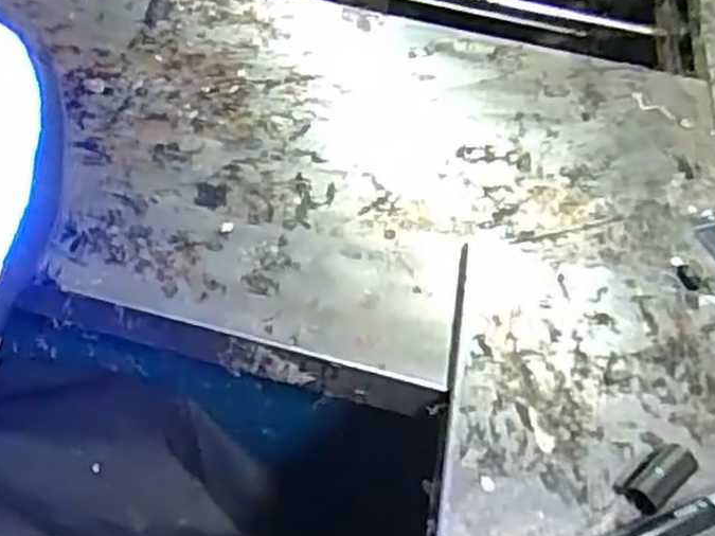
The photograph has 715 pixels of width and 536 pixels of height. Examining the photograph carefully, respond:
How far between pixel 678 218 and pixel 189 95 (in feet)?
1.07

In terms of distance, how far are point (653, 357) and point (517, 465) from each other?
0.343ft

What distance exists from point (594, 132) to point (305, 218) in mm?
220

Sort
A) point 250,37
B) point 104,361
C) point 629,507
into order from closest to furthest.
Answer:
1. point 629,507
2. point 250,37
3. point 104,361

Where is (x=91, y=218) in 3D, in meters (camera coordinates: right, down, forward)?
(-0.161, -0.030, 0.463)

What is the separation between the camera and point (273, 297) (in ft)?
1.50

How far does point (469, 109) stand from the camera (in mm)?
565

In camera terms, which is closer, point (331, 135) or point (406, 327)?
point (406, 327)

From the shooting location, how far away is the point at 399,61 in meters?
0.59

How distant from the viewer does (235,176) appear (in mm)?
500

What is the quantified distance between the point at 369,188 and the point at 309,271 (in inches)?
2.95

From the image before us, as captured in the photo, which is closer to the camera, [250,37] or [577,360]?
[577,360]

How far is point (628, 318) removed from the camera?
483mm

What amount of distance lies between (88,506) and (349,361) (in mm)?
232

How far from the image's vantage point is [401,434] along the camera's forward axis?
621 millimetres

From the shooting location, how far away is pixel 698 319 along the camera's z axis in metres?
0.49

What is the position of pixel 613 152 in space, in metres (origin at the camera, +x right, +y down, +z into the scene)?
(0.168, -0.081, 0.569)

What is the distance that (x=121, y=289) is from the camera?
44.2cm

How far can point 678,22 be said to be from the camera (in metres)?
0.73

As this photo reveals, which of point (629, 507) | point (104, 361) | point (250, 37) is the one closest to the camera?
point (629, 507)

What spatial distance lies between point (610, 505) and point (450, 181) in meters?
0.21

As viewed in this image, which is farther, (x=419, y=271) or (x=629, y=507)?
(x=419, y=271)

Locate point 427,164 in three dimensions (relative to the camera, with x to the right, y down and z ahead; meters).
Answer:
(0.042, -0.069, 0.528)
